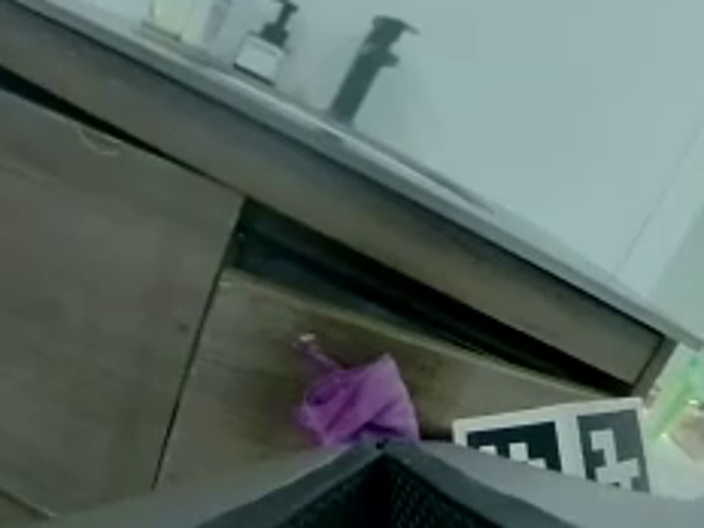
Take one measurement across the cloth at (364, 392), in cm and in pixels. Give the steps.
True size ≈ 7.2 cm
Edges: (308, 392), (408, 392)
Apparent size = 408 - 308 = 100 px
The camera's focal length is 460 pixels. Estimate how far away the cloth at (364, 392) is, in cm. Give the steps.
Distance = focal length · true size / apparent size = 460 · 7.2 / 100 = 33.1 cm
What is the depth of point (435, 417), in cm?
34.7
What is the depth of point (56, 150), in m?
0.333
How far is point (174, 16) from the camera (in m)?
0.689
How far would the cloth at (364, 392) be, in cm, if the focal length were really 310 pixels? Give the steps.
Distance = focal length · true size / apparent size = 310 · 7.2 / 100 = 22.3 cm
